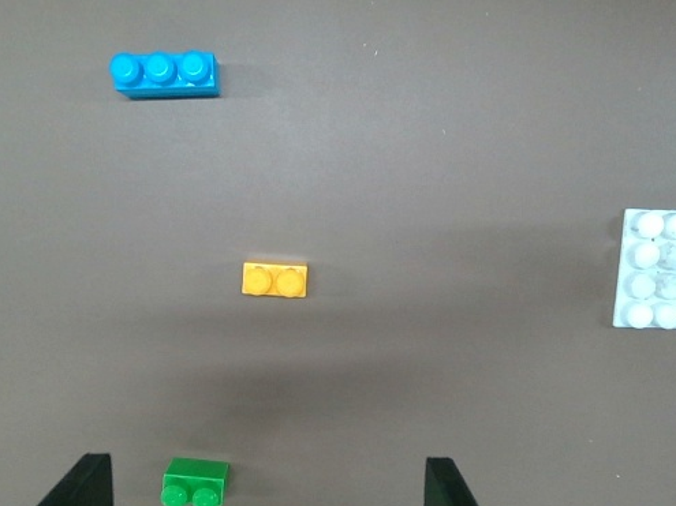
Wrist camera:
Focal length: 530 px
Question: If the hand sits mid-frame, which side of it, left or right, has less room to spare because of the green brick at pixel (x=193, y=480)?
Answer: left

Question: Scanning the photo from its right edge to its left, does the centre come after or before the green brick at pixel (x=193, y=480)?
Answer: before

